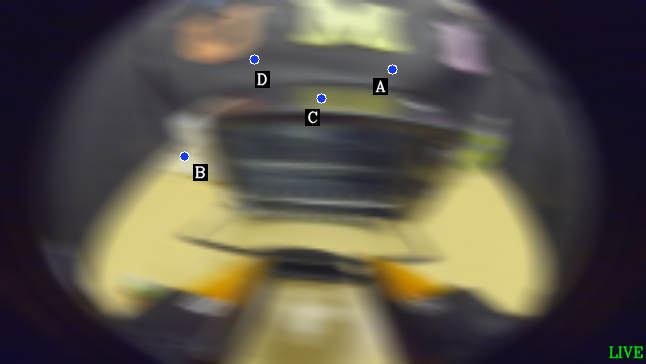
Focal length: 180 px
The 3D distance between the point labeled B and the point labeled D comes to 18 in.
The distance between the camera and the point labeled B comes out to 18 in.
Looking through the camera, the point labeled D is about 19 in away.
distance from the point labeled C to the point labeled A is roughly 20 in
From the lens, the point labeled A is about 20 in away.
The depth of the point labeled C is 9 in.
